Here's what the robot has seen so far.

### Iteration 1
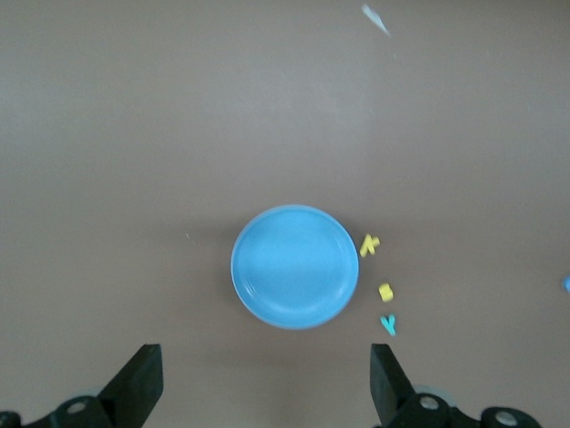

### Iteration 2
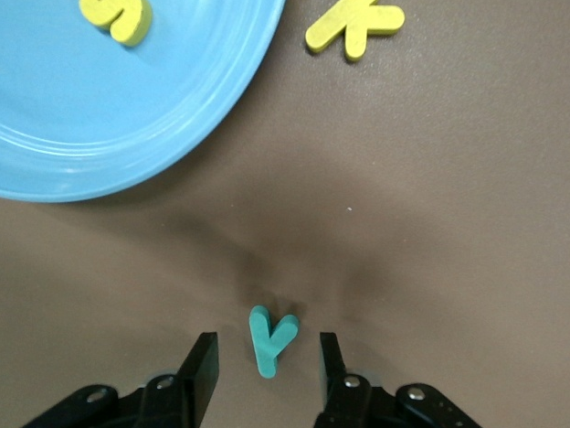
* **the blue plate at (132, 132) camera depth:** 14.8 centimetres
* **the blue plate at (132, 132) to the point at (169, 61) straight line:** 3.2 centimetres
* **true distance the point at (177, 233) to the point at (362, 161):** 8.9 centimetres

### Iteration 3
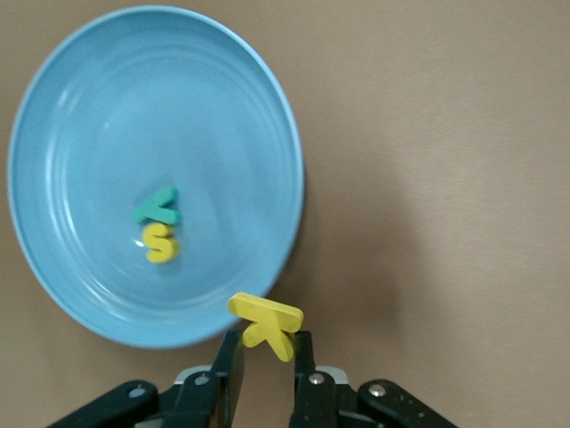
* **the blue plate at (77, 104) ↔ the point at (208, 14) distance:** 10.6 centimetres
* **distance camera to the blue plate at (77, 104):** 23.6 centimetres
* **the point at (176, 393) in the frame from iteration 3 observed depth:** 11.6 centimetres
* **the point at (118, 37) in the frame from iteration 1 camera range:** 52.9 centimetres
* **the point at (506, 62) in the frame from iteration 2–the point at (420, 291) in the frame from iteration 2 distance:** 9.9 centimetres
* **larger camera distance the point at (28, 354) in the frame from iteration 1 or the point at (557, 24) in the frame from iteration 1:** The point at (28, 354) in the frame from iteration 1
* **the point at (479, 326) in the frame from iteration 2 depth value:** 16.0 centimetres
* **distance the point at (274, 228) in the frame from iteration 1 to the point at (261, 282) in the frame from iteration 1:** 9.2 centimetres
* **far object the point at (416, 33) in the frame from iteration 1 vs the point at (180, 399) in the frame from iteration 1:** The point at (180, 399) in the frame from iteration 1
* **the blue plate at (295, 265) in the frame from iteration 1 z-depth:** 57.2 centimetres
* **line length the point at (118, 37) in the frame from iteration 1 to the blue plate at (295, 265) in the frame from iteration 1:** 43.8 centimetres
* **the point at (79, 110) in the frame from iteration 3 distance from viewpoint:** 23.7 centimetres
